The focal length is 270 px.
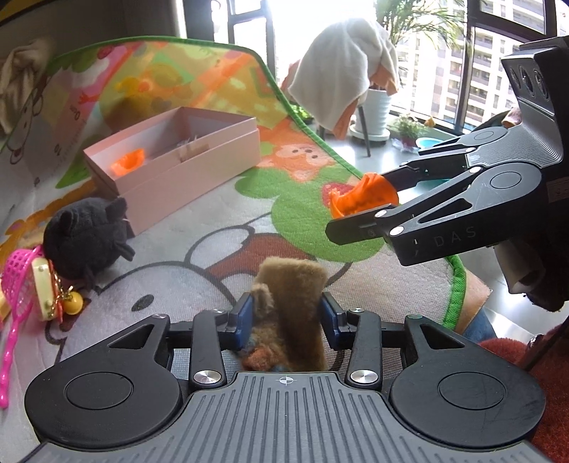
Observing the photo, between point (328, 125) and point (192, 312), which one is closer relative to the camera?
point (192, 312)

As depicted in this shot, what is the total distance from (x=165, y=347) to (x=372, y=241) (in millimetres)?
197

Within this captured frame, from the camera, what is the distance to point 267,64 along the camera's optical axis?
8.072 ft

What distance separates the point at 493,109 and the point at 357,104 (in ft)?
4.740

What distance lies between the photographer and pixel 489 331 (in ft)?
0.719

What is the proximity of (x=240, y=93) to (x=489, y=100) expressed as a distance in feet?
6.910

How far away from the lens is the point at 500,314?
72.4 centimetres

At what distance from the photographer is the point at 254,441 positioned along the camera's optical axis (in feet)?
0.132

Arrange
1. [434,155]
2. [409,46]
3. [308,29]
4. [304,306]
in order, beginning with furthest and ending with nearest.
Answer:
[308,29] → [409,46] → [434,155] → [304,306]

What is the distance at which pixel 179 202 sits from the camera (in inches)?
11.02

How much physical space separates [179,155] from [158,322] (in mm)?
216

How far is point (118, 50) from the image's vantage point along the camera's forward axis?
1.249 feet

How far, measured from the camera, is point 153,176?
0.241 m

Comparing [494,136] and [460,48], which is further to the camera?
[460,48]

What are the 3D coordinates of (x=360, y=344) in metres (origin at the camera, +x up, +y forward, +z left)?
(-0.035, 0.077, -0.024)

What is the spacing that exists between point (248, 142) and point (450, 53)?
2.053 meters

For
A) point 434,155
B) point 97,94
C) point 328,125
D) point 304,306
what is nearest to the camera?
point 304,306

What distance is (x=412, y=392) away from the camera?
0.050m

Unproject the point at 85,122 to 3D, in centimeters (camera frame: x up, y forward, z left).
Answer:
(24.6, 42.1, 43.6)

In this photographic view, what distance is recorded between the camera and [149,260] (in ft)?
0.729

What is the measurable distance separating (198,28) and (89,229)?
3.827ft

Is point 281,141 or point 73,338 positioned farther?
point 281,141

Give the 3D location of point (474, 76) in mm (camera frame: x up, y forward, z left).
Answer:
(1196, 1354, -1437)
